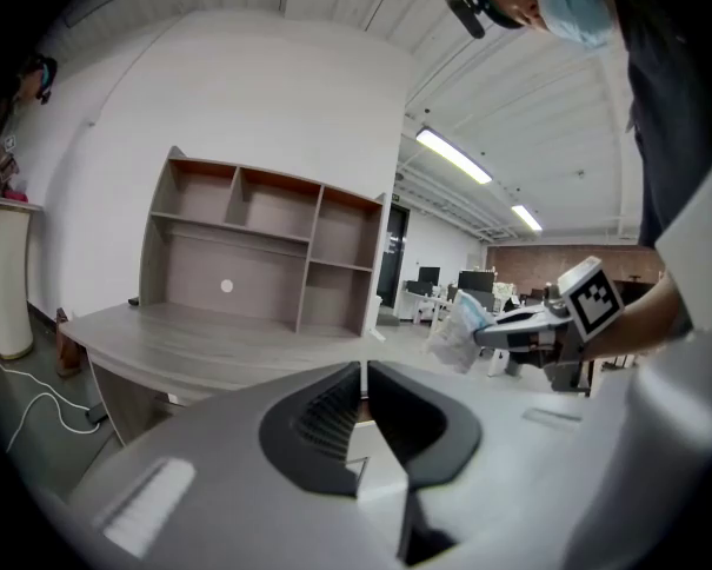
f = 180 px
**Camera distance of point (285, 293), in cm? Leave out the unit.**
69.9

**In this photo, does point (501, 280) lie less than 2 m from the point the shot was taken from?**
nope

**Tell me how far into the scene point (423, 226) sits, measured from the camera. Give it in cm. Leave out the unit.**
383.4

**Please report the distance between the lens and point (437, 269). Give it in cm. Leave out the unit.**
309.8

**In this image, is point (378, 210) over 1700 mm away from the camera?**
nope

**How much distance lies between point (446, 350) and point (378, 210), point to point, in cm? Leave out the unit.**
62.9

